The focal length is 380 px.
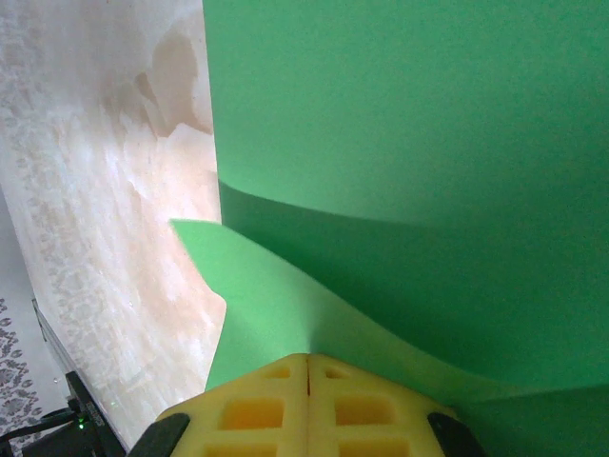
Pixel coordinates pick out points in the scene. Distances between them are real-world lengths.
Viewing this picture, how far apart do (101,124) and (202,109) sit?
8.4 cm

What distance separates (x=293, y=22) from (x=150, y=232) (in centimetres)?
10.7

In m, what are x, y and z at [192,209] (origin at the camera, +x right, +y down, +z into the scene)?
(-0.035, -0.007, 0.118)

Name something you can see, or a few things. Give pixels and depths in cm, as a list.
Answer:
- paper [285, 305]: 9.5 cm

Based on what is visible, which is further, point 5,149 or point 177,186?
point 5,149

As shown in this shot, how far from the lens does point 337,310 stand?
0.271 feet

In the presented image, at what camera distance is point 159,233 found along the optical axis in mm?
143

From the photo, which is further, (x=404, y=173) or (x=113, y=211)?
(x=113, y=211)

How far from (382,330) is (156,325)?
0.134 meters

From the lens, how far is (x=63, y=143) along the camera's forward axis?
20.9 centimetres

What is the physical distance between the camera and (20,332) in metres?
0.595

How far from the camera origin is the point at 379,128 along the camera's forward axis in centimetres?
6.3

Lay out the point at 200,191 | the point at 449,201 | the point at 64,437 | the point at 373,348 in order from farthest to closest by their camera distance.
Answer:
the point at 64,437 → the point at 200,191 → the point at 373,348 → the point at 449,201

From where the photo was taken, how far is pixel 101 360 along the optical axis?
0.301m

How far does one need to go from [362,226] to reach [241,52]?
0.155 feet

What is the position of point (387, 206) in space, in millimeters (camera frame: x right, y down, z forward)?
(15, -5, 66)

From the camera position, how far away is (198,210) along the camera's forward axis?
11.6cm

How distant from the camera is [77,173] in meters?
0.204
